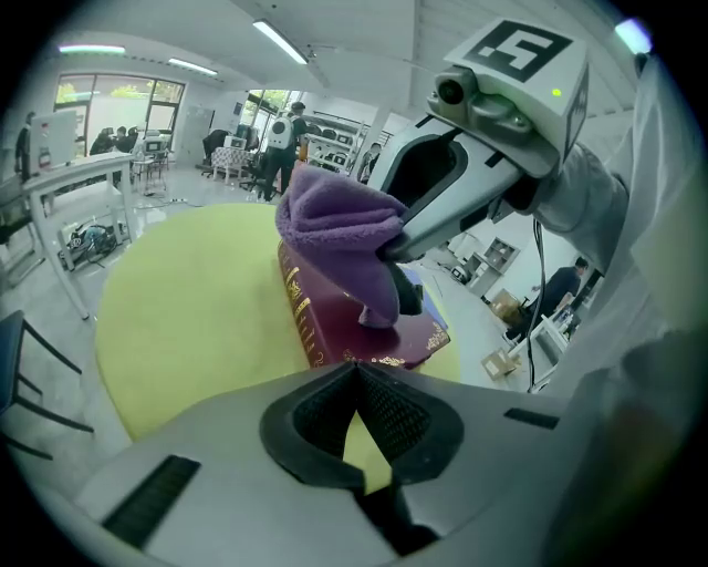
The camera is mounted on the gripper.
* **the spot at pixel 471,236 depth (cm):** 394
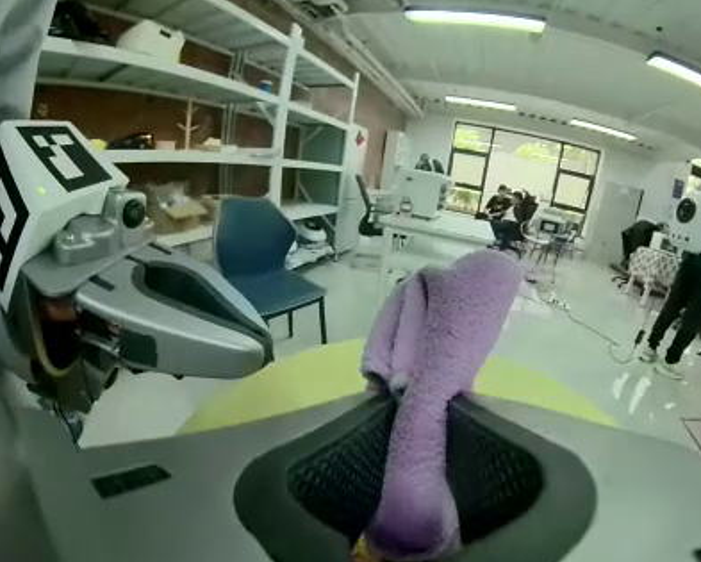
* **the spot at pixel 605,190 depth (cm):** 368
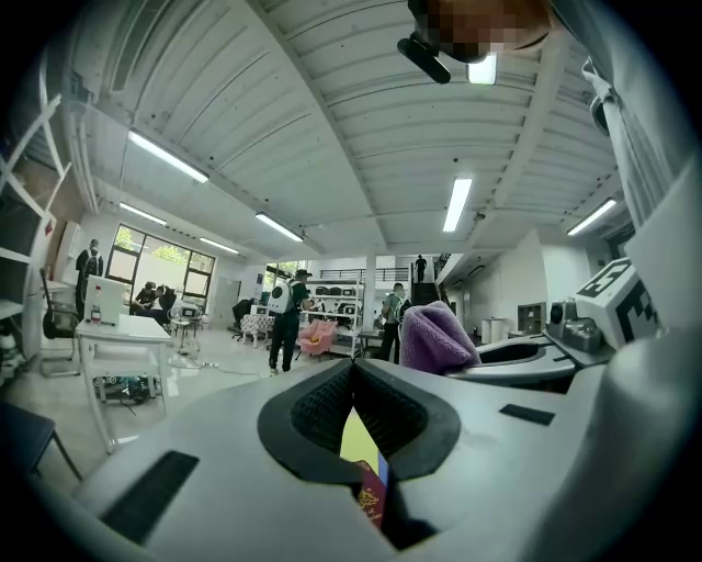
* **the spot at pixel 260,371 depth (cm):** 241
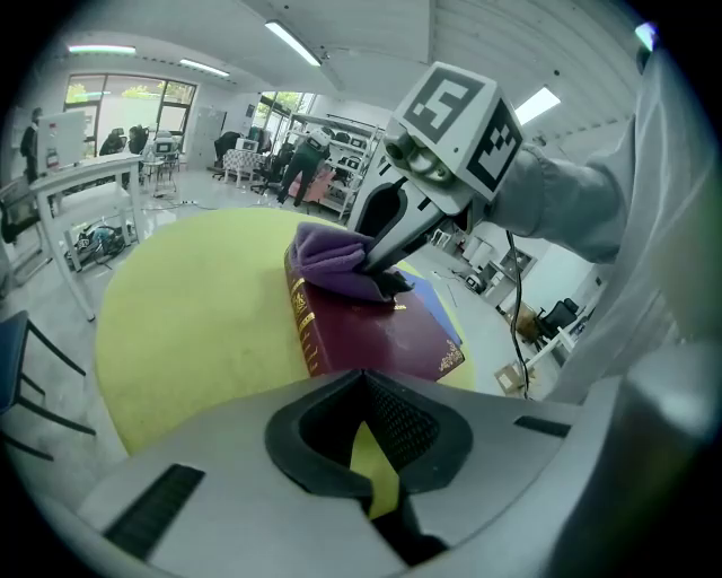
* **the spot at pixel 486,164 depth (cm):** 8
